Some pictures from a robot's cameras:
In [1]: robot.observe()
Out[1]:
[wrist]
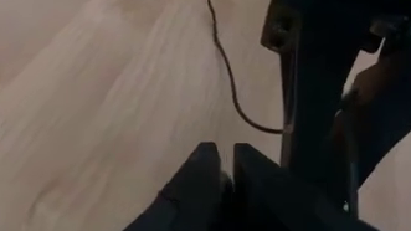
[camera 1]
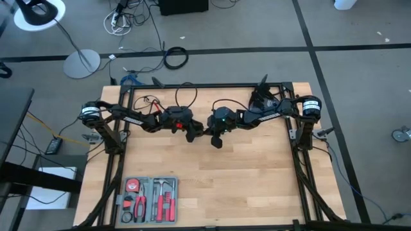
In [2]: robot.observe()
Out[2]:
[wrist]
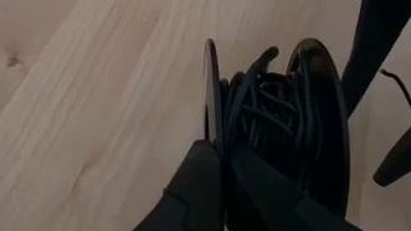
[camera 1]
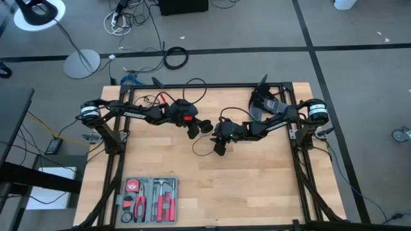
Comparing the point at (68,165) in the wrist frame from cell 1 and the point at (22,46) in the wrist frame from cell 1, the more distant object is the point at (22,46) in the wrist frame from cell 1.
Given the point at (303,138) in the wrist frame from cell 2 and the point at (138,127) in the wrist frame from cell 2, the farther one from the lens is the point at (138,127) in the wrist frame from cell 2.
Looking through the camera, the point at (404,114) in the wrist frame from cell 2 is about 244 millimetres away.
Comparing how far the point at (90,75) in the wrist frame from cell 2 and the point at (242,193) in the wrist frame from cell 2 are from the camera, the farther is the point at (90,75) in the wrist frame from cell 2.
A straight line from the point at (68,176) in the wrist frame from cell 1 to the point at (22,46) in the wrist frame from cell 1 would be 83 millimetres long.
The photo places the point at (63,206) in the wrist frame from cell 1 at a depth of 172 millimetres.
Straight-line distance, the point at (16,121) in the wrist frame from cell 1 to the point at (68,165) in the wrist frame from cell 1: 34 millimetres.
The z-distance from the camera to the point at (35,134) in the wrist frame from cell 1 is 187 millimetres.
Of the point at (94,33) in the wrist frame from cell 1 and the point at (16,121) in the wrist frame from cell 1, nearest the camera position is the point at (16,121) in the wrist frame from cell 1.
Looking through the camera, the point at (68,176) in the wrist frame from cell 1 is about 181 millimetres away.
